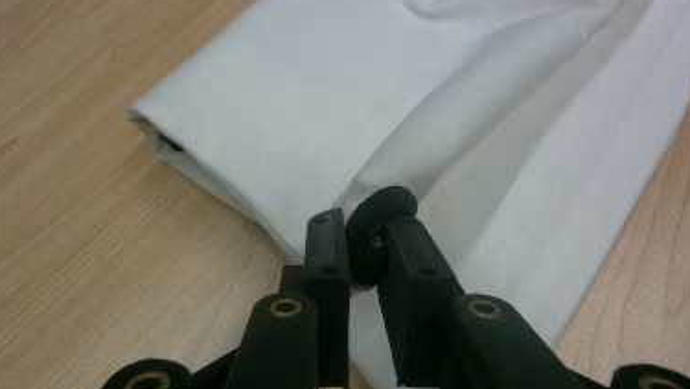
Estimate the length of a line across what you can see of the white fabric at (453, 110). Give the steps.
Real size ≈ 19.4 cm
Edges: (221, 35), (650, 174)
Size in pixels = √((650 − 221)² + (174 − 35)²) = 451 px
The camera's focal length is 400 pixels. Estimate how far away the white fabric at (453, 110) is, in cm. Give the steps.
Depth = focal length × real size / size in pixels = 400 × 19.4 / 451 = 17.2 cm
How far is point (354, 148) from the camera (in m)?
0.164
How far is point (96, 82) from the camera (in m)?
0.218
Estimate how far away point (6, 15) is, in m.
0.261
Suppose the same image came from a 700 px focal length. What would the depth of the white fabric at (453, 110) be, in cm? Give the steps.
Depth = focal length × real size / size in pixels = 700 × 19.4 / 451 = 30.1 cm
